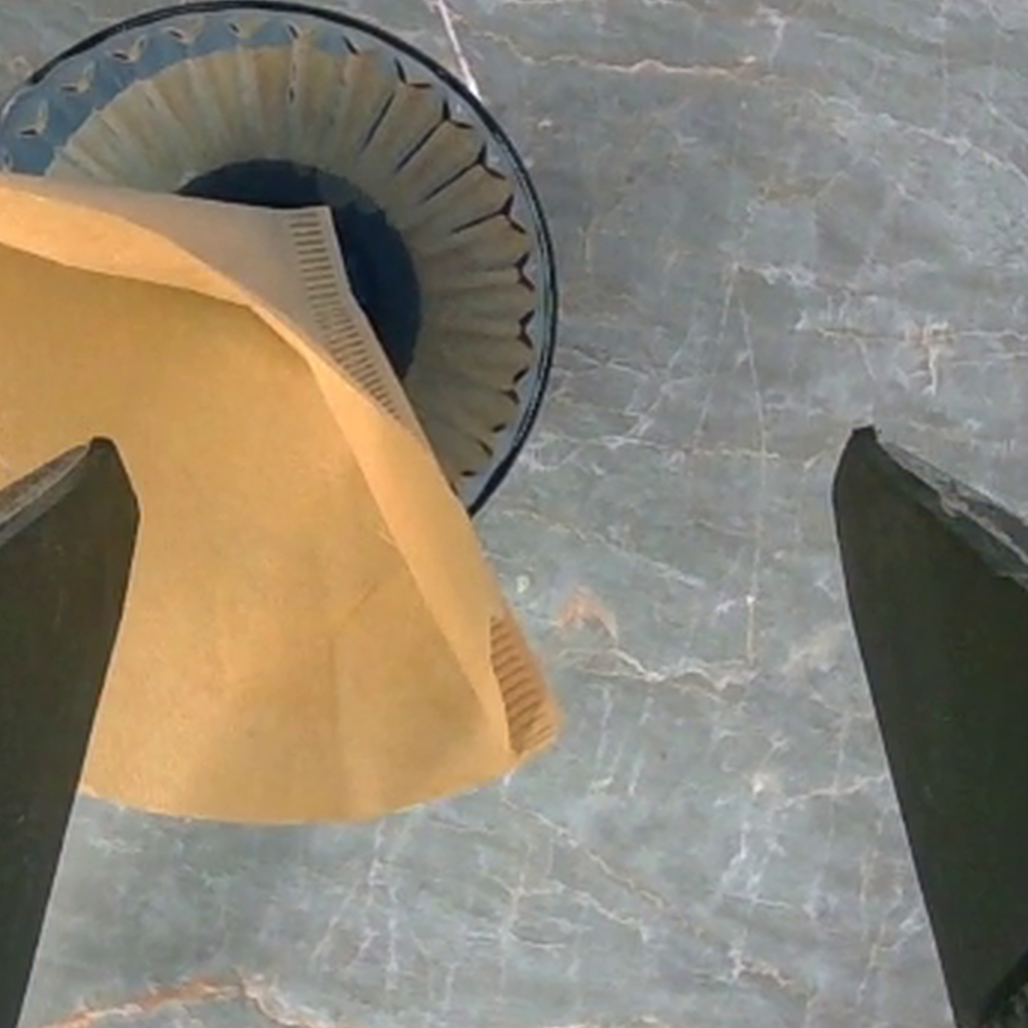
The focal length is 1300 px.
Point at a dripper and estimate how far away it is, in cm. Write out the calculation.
Pixel: (416, 186)
Opposite edges: (94, 36), (555, 356)
Apparent size = √((555 − 94)² + (356 − 36)²) = 561 px
True size ≈ 8.7 cm
Distance from the camera = focal length × true size ÷ apparent size = 1300 × 8.7 ÷ 561 = 20.2 cm
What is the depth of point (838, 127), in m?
0.415
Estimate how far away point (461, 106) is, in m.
0.203
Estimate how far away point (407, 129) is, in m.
0.213
